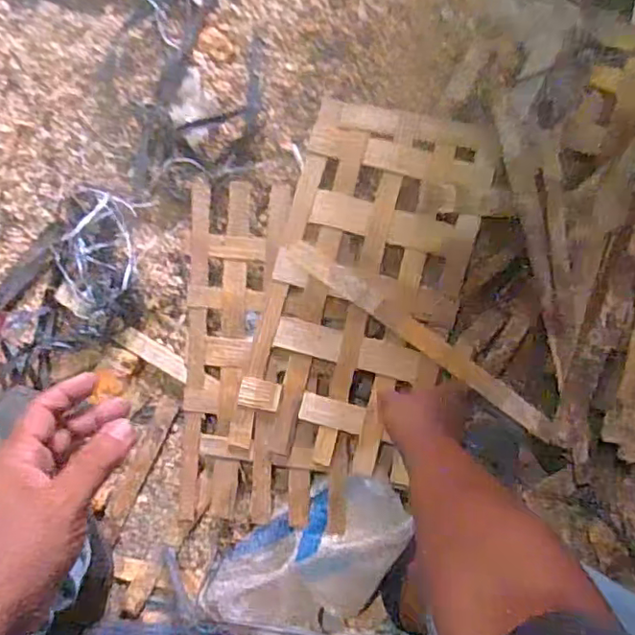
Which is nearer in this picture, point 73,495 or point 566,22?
point 73,495

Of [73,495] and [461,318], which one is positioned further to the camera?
[461,318]

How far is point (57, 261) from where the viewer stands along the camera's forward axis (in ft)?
2.497

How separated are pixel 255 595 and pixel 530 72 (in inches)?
29.04

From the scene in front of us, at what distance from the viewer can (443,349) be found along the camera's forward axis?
0.736 meters

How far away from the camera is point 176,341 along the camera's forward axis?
773 millimetres

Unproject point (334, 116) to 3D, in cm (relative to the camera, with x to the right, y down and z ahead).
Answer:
(2.1, -25.7, 75.0)

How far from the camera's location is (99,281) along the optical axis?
743mm

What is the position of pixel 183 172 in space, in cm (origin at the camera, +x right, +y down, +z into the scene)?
(-17.6, -19.1, 76.9)

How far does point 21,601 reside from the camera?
1.018 ft

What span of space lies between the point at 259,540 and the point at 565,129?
2.134 feet

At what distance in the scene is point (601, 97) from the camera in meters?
0.726

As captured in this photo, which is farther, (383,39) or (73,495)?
(383,39)

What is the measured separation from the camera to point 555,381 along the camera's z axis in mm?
729

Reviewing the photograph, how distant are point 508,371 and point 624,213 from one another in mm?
235

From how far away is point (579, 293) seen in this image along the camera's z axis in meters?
0.718

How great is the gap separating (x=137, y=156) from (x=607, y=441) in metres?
0.706

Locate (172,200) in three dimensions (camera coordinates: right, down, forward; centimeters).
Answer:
(-19.3, -15.5, 77.7)

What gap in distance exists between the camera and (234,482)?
30.21 inches

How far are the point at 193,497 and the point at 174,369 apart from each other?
172 mm

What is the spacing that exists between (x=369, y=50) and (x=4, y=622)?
2.327 ft
